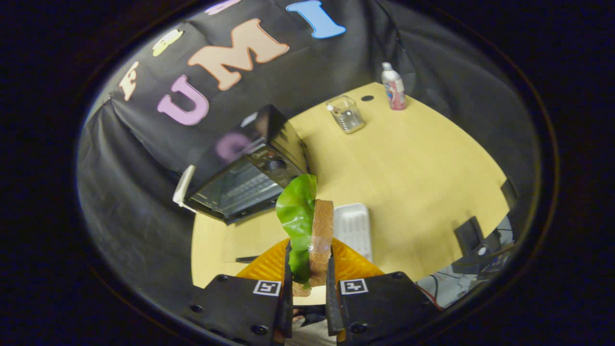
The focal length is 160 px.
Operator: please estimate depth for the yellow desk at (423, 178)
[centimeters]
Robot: 29.4 centimeters.
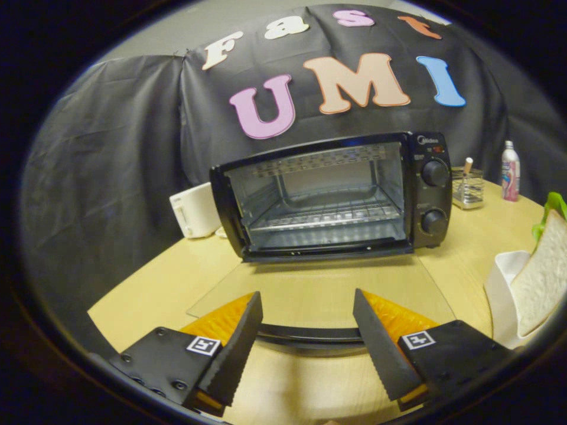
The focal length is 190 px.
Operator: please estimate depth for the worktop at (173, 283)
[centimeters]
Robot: 34.3 centimeters.
